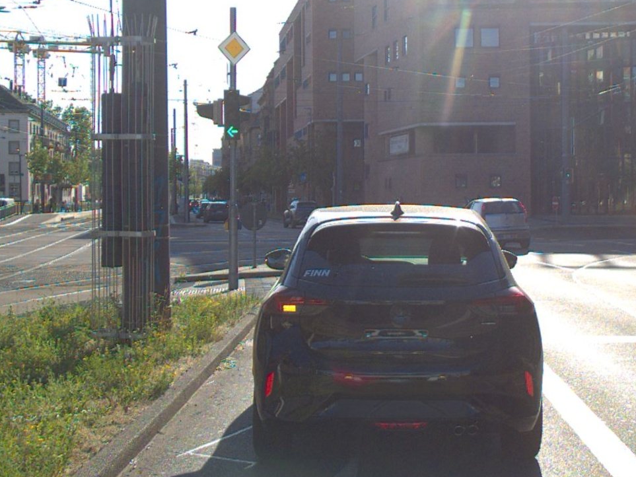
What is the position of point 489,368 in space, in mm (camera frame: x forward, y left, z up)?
(5779, -935, -679)

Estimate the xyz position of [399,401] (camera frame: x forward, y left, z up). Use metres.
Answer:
(5.69, -0.44, -0.82)

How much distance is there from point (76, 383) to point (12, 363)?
1.78m

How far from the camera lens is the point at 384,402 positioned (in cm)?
570

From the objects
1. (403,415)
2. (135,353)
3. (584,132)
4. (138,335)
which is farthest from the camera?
(584,132)

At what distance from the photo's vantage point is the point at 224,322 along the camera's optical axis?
12.2m

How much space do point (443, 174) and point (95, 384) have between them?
6702 cm

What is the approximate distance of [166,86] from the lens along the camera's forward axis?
11061 millimetres

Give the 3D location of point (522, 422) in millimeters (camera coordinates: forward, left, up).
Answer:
(5719, -1098, -945)

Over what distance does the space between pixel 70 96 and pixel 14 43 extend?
10.9 m

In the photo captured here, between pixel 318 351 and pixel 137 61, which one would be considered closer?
pixel 318 351

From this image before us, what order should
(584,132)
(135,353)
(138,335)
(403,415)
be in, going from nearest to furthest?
(403,415), (135,353), (138,335), (584,132)

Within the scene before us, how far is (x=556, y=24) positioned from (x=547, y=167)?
9.57 metres

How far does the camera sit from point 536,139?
73.8m

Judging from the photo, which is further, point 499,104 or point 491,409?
point 499,104

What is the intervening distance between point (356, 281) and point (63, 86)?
35.3 meters

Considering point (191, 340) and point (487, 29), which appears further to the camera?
point (487, 29)

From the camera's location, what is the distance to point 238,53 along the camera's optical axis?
18.2m

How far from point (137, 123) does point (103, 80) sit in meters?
0.56

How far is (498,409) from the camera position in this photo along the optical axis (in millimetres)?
5783

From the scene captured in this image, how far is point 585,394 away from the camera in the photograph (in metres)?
8.27

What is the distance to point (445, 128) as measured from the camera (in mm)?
78424

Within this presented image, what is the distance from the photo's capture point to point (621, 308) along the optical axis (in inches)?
577
